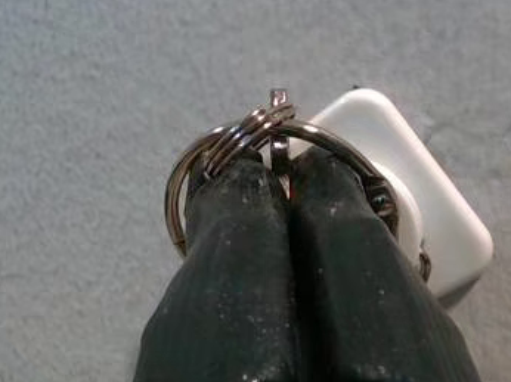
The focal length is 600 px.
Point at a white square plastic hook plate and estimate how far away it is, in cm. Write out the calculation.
Pixel: (437, 219)
Edges: (343, 96), (475, 281)
Span in pixels = sqrt((475 - 343)^2 + (281 - 96)^2) = 227 px
True span: about 4.1 cm
Depth = focal length * true span / span in pixels = 600 * 4.1 / 227 = 10.8 cm
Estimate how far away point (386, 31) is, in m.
0.105
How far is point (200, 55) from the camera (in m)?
0.120
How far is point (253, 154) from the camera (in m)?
0.114
